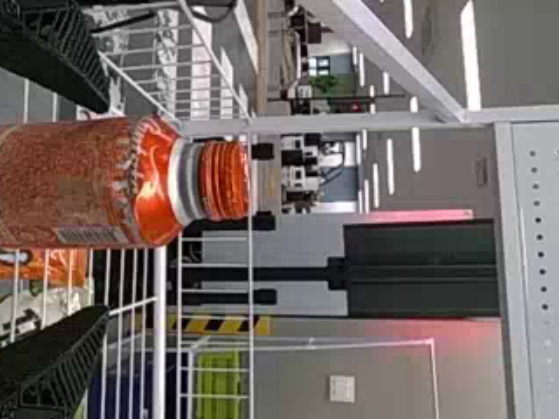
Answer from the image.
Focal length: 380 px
Camera-to-pixel [476, 49] range? Tell me briefly.
It's roughly 3.89 m from the lens.

State how much farther from the camera pixel [428, 325] is than pixel [240, 171]. Tell me briefly.
About 1.77 m.

Distance from camera to pixel [545, 393]: does it exceed 0.7 m? Write 1 for yes and 0 for no.
0

